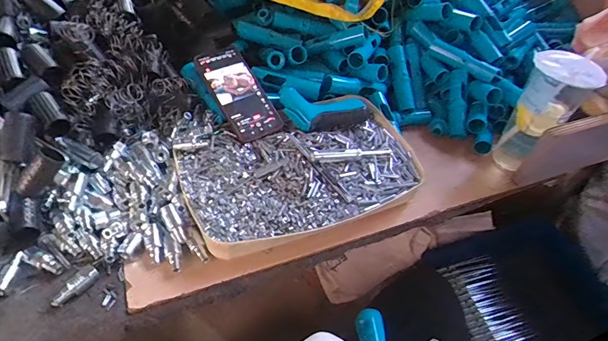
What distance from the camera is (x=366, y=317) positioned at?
580 mm

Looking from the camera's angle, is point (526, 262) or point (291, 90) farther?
point (526, 262)

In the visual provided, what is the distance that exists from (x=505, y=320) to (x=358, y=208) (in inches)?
17.65

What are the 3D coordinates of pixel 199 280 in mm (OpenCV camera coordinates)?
(-131, 137, 478)

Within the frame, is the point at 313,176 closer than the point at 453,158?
Yes

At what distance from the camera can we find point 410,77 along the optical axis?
0.738 meters

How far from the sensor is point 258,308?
3.471ft

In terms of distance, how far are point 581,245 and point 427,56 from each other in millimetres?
493

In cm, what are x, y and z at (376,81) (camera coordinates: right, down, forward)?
(13.3, -16.4, 70.6)

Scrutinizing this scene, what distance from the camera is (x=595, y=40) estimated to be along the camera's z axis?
924mm

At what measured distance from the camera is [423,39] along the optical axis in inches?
30.52

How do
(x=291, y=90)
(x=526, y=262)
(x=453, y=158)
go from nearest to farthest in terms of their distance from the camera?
(x=291, y=90) < (x=453, y=158) < (x=526, y=262)

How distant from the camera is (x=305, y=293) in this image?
109.4 centimetres

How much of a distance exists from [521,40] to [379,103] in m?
0.411

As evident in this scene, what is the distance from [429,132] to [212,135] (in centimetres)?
39.8

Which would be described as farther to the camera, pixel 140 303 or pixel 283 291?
pixel 283 291

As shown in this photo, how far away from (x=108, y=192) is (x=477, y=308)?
70.1 centimetres

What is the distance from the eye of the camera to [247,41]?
2.438ft

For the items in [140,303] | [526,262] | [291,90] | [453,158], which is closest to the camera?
[140,303]

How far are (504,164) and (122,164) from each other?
25.25 inches

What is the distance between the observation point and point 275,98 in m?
0.638

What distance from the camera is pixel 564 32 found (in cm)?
99.0

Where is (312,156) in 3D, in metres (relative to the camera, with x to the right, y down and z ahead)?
(0.012, -0.020, 0.562)
